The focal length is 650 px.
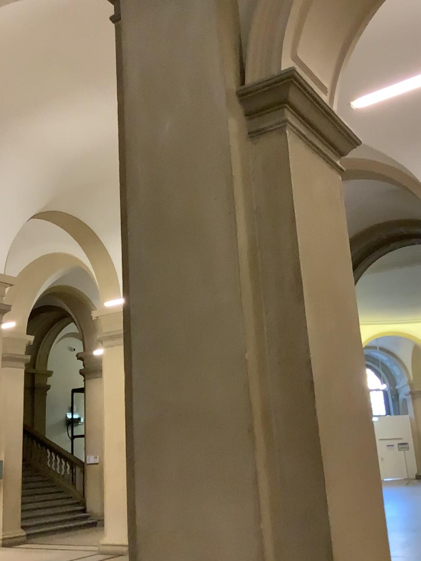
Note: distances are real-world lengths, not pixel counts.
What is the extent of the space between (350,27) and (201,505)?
2384 millimetres

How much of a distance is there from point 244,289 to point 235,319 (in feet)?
0.40

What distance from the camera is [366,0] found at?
10.6 feet

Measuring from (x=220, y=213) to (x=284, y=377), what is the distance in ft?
2.26

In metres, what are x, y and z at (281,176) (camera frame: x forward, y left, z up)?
(2.66, -0.29, 0.43)

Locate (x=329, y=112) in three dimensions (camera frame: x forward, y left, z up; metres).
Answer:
(3.17, -0.58, 0.82)

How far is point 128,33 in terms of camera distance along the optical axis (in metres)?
3.07

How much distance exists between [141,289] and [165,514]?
2.94 ft

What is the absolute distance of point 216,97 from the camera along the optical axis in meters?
2.73

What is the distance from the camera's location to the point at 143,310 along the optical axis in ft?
8.84

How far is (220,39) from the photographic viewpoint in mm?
2819

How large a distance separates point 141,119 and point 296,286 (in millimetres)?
1042

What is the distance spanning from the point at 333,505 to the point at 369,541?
36 cm

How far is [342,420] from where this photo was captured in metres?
2.56

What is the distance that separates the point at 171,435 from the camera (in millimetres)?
2504

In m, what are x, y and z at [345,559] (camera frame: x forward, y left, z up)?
(2.36, -0.48, -1.00)

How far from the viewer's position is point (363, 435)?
269cm

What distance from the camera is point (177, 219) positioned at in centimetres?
268
